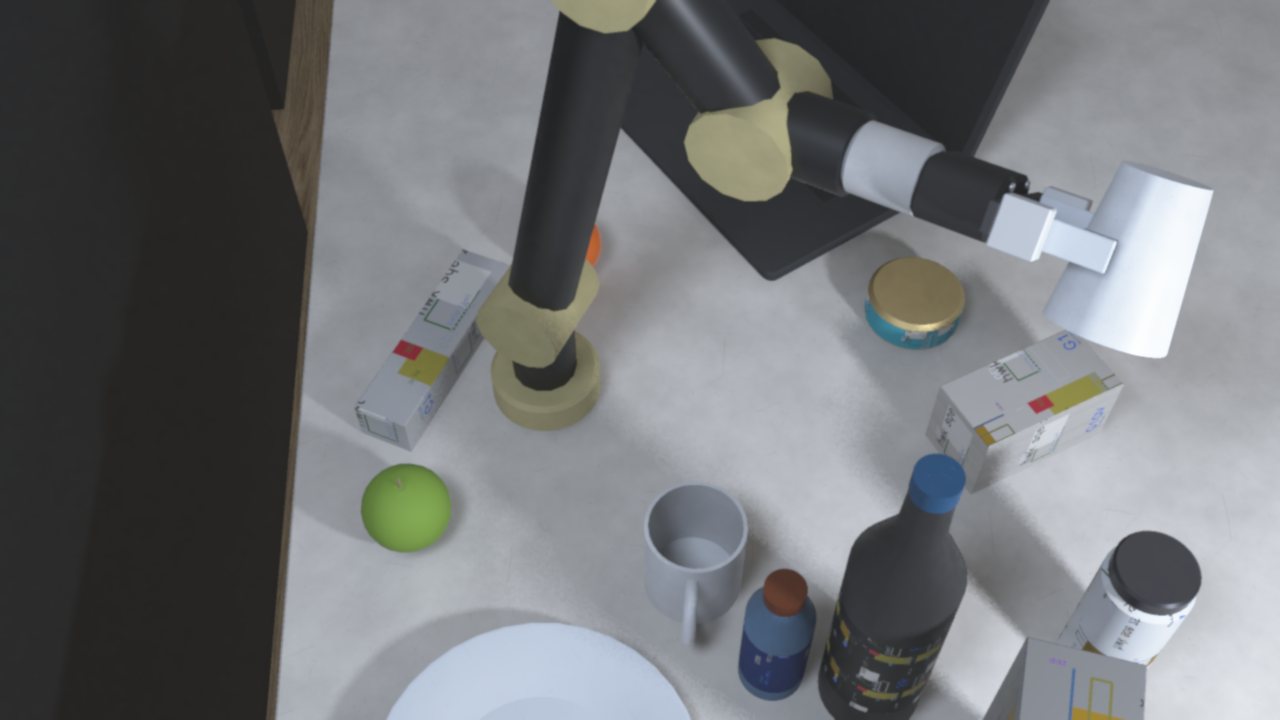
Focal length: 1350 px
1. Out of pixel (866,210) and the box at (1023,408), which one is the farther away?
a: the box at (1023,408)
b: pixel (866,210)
b
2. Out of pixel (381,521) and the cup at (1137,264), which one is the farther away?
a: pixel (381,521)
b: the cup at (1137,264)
a
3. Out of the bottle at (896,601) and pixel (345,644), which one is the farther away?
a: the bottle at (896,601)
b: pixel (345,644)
b
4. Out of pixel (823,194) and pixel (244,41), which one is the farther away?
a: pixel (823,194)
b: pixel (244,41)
b
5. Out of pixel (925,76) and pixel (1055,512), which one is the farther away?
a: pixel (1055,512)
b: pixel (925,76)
b
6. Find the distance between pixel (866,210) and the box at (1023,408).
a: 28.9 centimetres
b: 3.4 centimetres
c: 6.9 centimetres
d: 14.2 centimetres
a
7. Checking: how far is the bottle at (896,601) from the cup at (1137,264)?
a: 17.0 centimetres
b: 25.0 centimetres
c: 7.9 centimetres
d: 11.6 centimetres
b
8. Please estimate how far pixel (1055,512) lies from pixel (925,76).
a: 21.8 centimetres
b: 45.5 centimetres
b
